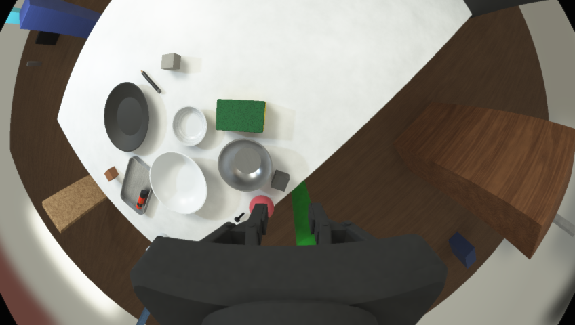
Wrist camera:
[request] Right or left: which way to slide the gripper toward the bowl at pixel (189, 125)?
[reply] left
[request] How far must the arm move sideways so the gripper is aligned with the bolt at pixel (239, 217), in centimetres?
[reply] 11.8 centimetres left
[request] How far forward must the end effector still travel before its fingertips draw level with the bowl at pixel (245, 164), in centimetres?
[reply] about 26.9 centimetres
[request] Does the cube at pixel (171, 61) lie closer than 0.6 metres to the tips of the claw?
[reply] yes
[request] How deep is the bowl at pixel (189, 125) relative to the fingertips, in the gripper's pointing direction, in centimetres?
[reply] about 26.6 centimetres
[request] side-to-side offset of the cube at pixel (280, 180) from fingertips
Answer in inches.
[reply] 0.6 inches left
